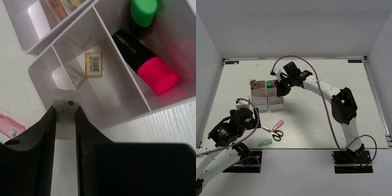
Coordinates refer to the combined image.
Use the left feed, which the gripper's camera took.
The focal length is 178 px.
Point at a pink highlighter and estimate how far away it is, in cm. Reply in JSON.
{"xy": [153, 71], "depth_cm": 17.2}
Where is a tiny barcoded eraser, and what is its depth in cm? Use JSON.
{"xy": [93, 63], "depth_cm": 23.8}
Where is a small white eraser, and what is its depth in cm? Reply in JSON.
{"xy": [64, 99], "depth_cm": 12.7}
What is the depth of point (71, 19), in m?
0.157
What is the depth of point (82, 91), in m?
0.256
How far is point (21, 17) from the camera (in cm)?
24.7
